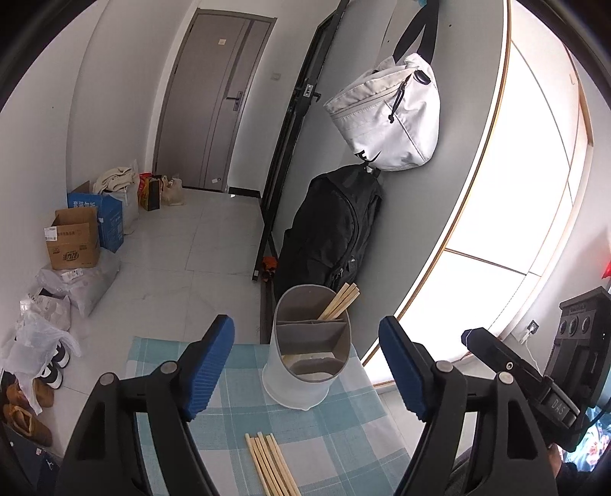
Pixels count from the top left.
Question: How far off is the grey-and-white utensil holder from whoever took this picture in centimeters? Leave out the unit.
Answer: 33.9

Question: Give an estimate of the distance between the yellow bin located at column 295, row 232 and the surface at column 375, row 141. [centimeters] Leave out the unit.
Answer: no yellow bin in view

Question: Estimate the camera's range to the surface at column 407, row 437. [centimeters] Leave out the unit.
Answer: 67.9

Question: For my depth test, please say which of the surface at column 252, row 181 and the black backpack is the farther object.
Answer: surface at column 252, row 181

Question: Find the teal checked tablecloth. Give the pixel, then the depth in centimeters.
Answer: column 343, row 430, 30.4 centimetres

